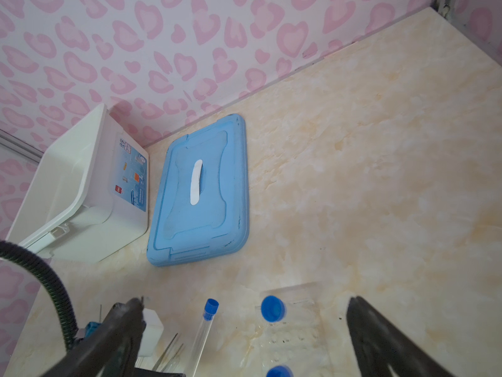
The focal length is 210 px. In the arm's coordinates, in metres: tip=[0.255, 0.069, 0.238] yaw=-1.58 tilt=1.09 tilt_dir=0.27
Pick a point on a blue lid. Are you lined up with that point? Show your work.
Blue lid: pixel (272, 307)
Going straight down, the gripper lands at: (326, 322)
Gap right in the image ≈ -0.012 m
Gap up in the image ≈ 0.006 m
Image right, in the arm's axes = (cos(yaw), sin(yaw)) = (cos(-1.58), sin(-1.58)) = (-0.009, -1.000)
Image up, in the arm's axes = (-sin(yaw), cos(yaw)) = (1.000, -0.009)
Move = gap right × image right + gap up × image up = -0.012 × (-0.009, -1.000) + 0.006 × (1.000, -0.009) = (0.006, 0.012) m
Target = tip + move = (0.255, 0.069) + (0.006, 0.012) = (0.261, 0.081) m
Length of the move = √(0.006² + 0.012²) = 0.013 m
Lined up (within 0.02 m)? 0.013 < 0.02, so yes
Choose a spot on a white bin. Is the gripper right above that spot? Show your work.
White bin: pixel (81, 216)
Going straight down, the gripper lands at: (326, 322)
Gap right in the image ≈ -0.374 m
Gap up in the image ≈ 0.159 m
Image right, in the arm's axes = (cos(yaw), sin(yaw)) = (cos(-1.58), sin(-1.58)) = (-0.009, -1.000)
Image up, in the arm's axes = (-sin(yaw), cos(yaw)) = (1.000, -0.009)
Move = gap right × image right + gap up × image up = -0.374 × (-0.009, -1.000) + 0.159 × (1.000, -0.009) = (0.162, 0.373) m
Target = tip + move = (0.255, 0.069) + (0.162, 0.373) = (0.417, 0.442) m
Length of the move = √(0.162² + 0.373²) = 0.407 m
Lined up (within 0.02 m)? 0.407 ≥ 0.02, so no
